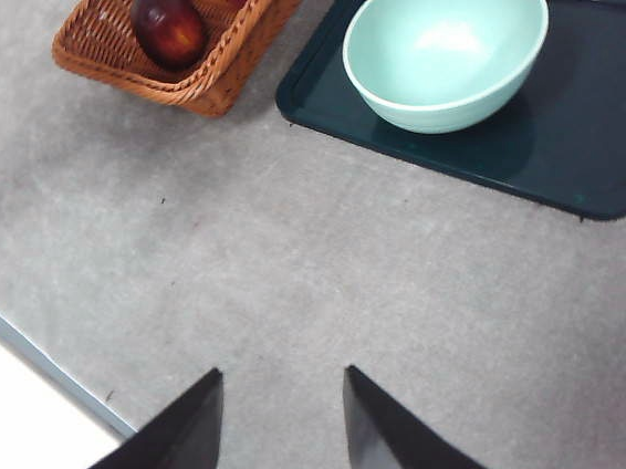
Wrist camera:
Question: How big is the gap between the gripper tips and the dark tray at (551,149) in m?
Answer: about 0.272 m

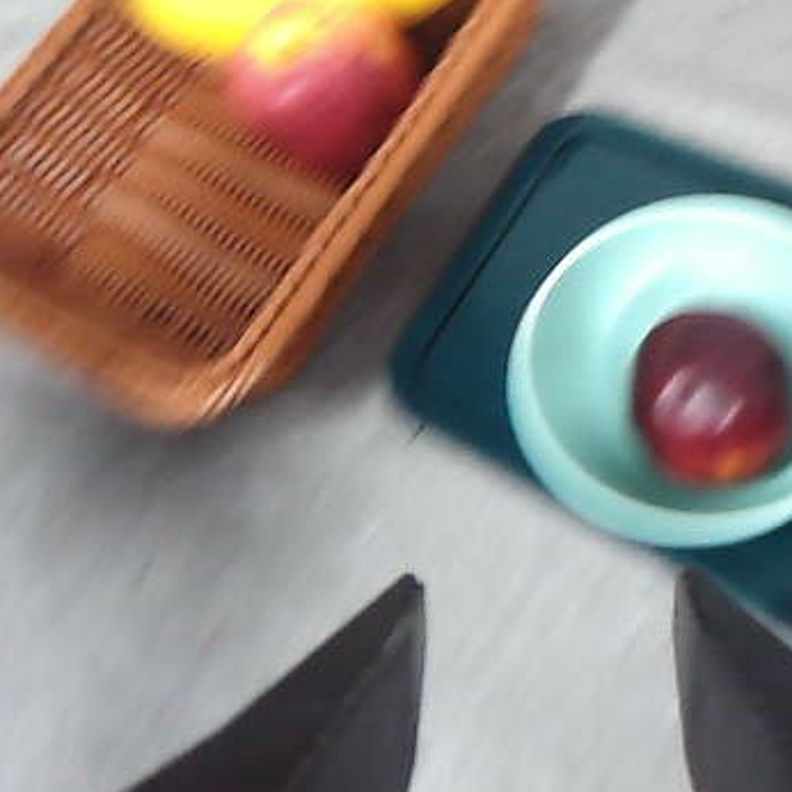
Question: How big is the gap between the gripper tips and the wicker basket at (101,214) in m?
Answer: about 0.424 m

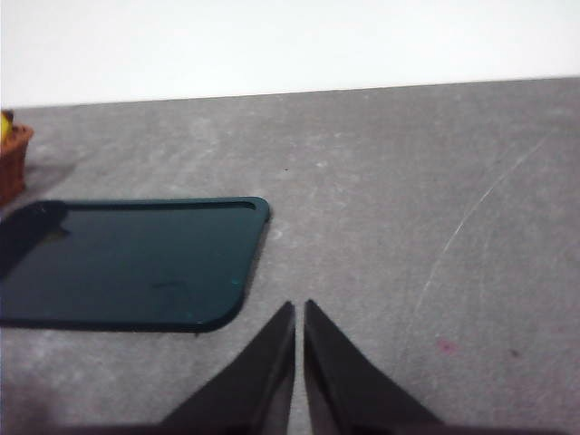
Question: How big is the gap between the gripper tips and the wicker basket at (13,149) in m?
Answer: about 0.444 m

